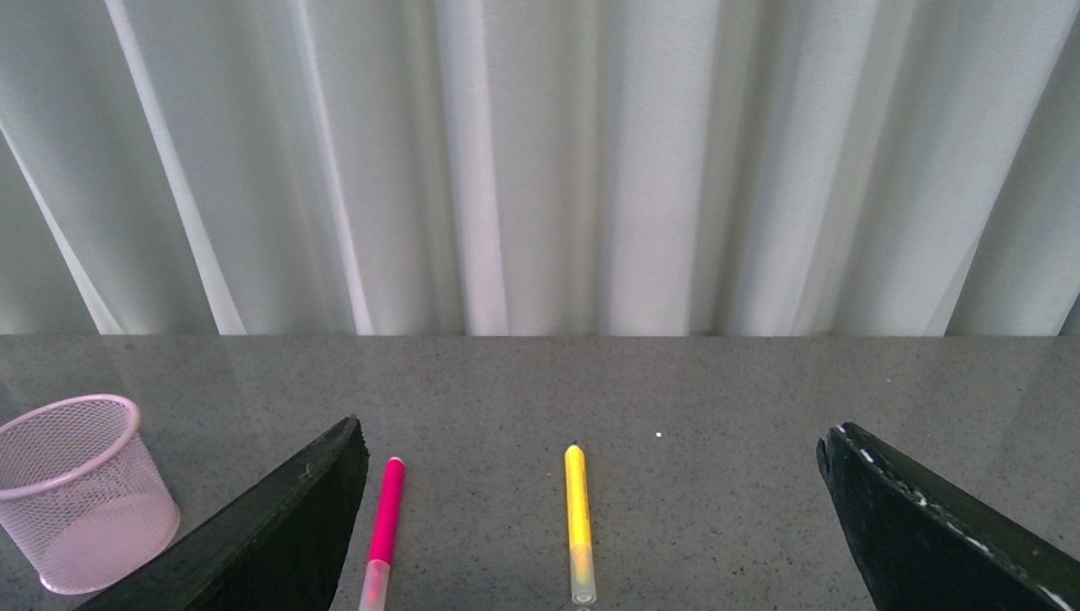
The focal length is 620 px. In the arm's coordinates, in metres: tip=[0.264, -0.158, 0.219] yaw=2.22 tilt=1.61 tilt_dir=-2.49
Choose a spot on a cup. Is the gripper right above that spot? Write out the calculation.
Cup: pixel (82, 498)
Spot straight below the gripper: below the image
Error right in the image ~ -0.302 m
Error up in the image ~ 0.185 m
Image right, in the arm's axes = (cos(yaw), sin(yaw)) = (cos(2.22), sin(2.22)) = (-0.605, 0.797)
Image up, in the arm's axes = (-sin(yaw), cos(yaw)) = (-0.797, -0.605)
Move = error right * image right + error up * image up = -0.302 * (-0.605, 0.797) + 0.185 * (-0.797, -0.605) = (0.035, -0.353) m
Target = tip + move = (0.264, -0.158) + (0.035, -0.353) = (0.299, -0.511) m
Distance to move = sqrt(0.035**2 + (-0.353)**2) = 0.355 m
Lined up (within 0.02 m)? 0.355 >= 0.02, so no
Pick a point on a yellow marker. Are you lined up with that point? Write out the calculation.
Yellow marker: pixel (578, 511)
Spot straight below the gripper: below the image
Error right in the image ~ 0.001 m
Error up in the image ~ 0.241 m
Image right, in the arm's axes = (cos(yaw), sin(yaw)) = (cos(2.22), sin(2.22)) = (-0.605, 0.797)
Image up, in the arm's axes = (-sin(yaw), cos(yaw)) = (-0.797, -0.605)
Move = error right * image right + error up * image up = 0.001 * (-0.605, 0.797) + 0.241 * (-0.797, -0.605) = (-0.193, -0.145) m
Target = tip + move = (0.264, -0.158) + (-0.193, -0.145) = (0.071, -0.303) m
Distance to move = sqrt((-0.193)**2 + (-0.145)**2) = 0.241 m
Lined up (within 0.02 m)? 0.241 >= 0.02, so no
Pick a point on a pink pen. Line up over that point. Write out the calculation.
Pink pen: pixel (385, 511)
Spot straight below the gripper: below the image
Error right in the image ~ -0.139 m
Error up in the image ~ 0.241 m
Image right, in the arm's axes = (cos(yaw), sin(yaw)) = (cos(2.22), sin(2.22)) = (-0.605, 0.797)
Image up, in the arm's axes = (-sin(yaw), cos(yaw)) = (-0.797, -0.605)
Move = error right * image right + error up * image up = -0.139 * (-0.605, 0.797) + 0.241 * (-0.797, -0.605) = (-0.108, -0.257) m
Target = tip + move = (0.264, -0.158) + (-0.108, -0.257) = (0.156, -0.415) m
Distance to move = sqrt((-0.108)**2 + (-0.257)**2) = 0.279 m
Already lined up (within 0.02 m)? 0.279 >= 0.02, so no
